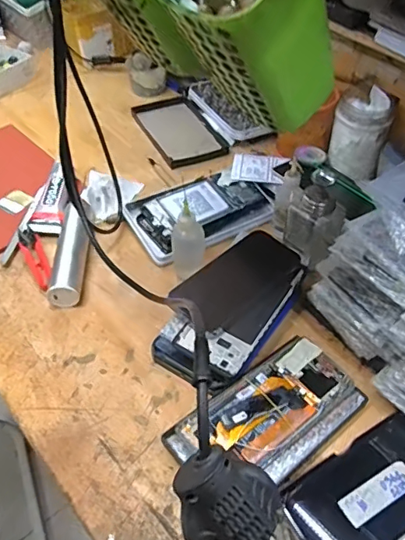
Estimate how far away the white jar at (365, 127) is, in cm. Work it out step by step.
Opposite edges: (377, 84), (346, 176)
Actual span parallel to the image plane ≈ 13.3 cm
Apparent span = √((377 − 346)² + (176 − 84)²) = 97 px
Focal length ≈ 500 px
Distance from the camera = focal length × actual span / apparent span = 500 × 13.3 / 97 = 68.6 cm
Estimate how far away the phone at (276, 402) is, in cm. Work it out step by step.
Opposite edges: (178, 463), (327, 355)
Actual span parallel to the image plane ≈ 16.9 cm
Apparent span = √((327 − 178)² + (463 − 355)²) = 184 px
Distance from the camera = focal length × actual span / apparent span = 500 × 16.9 / 184 = 45.9 cm
